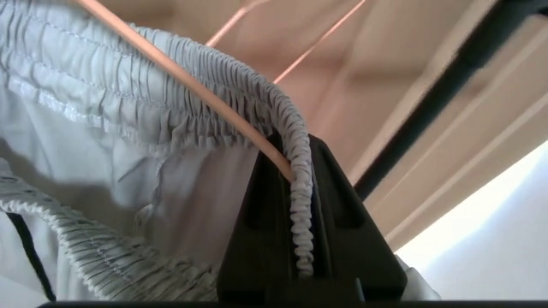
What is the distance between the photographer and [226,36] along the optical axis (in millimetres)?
354
